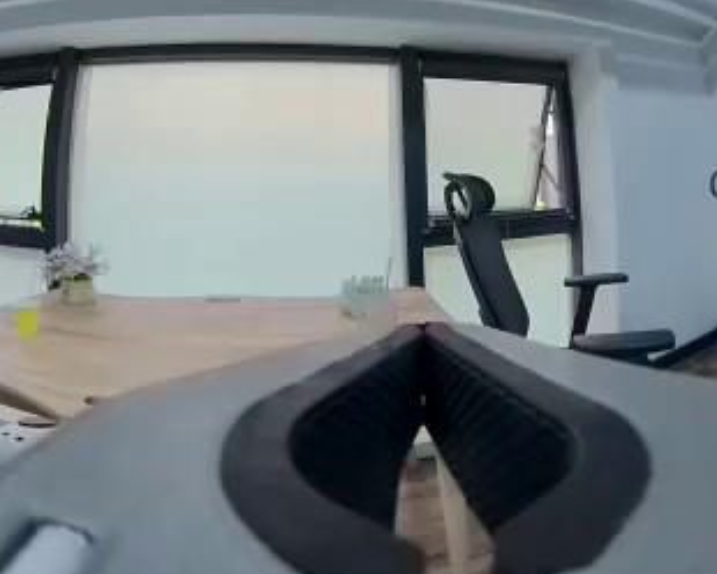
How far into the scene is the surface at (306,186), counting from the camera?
1.55 metres or so.
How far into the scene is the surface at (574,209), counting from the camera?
1.59 metres or so.
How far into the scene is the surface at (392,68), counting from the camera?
1.44 metres or so.
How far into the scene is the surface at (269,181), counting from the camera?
1.54 metres or so.
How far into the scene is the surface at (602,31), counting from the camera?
1.11 metres or so.
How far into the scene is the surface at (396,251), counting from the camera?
1.65 metres or so.
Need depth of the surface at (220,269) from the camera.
Close to 1.61 metres.
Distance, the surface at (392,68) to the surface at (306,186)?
They're about 0.71 metres apart.
